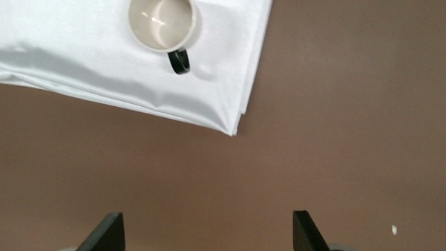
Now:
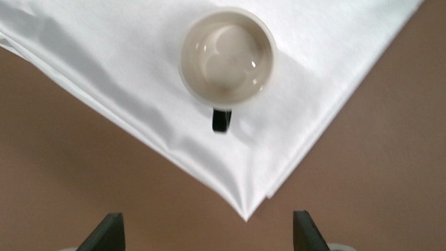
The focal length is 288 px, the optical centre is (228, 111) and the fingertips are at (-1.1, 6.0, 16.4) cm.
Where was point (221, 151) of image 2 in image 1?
[195, 93]
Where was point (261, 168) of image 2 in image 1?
[227, 93]
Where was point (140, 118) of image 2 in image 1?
[127, 93]
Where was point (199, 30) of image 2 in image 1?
[139, 10]
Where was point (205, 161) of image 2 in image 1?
[185, 105]
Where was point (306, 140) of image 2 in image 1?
[250, 57]
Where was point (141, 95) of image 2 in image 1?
[122, 77]
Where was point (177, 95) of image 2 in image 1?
[147, 66]
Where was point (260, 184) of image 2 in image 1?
[231, 104]
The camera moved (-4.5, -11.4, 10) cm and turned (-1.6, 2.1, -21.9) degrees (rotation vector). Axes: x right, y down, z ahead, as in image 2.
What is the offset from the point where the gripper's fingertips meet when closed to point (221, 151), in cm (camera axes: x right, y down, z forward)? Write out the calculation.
In image 1: (195, 93)
Lens distortion: small
Corrected for the turn = (195, 93) rotated by (1.6, -2.1, 21.9) degrees = (195, 72)
Disparity in y = 72 - 151 = -79 px
Pixels from centre = 72 - 111 = -39 px
Depth = (focal length * move down - pixels from centre * move ahead) / disparity = (288 * (-11.4) - (-39) * 10) / (-79) = (-3283.2 - (-390)) / (-79) = -2893.2 / (-79) = 36.6 cm
Right of the camera = (x - centre x) * depth / focal length = (221 - 228) * 36.6 / 288 = -0.9 cm
Down from the camera = (y - centre y) * depth / focal length = (151 - 111) * 36.6 / 288 = 5.1 cm
Offset = (right, down, depth) - fingertips = (-0.9, 5.1, 36.6) - (-1.1, 6.0, 16.4) = (0.2, -0.9, 20.2) cm
Between the fingers? no
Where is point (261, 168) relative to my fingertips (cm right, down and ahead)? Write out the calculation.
In image 1: (227, 93)
Lens distortion: small
Corrected for the turn = (227, 93) rotated by (1.6, -2.1, 21.9) degrees = (225, 84)
Disparity in y = 84 - 168 = -84 px
Pixels from centre = 84 - 111 = -27 px
Depth = (focal length * move down - pixels from centre * move ahead) / disparity = (288 * (-11.4) - (-27) * 10) / (-84) = (-3283.2 - (-270)) / (-84) = -3013.2 / (-84) = 35.9 cm
Right of the camera: about 4.2 cm
Down from the camera: about 7.2 cm
Offset = (right, down, depth) - fingertips = (4.2, 7.2, 35.9) - (-1.1, 6.0, 16.4) = (5.3, 1.2, 19.5) cm
Between the fingers? no
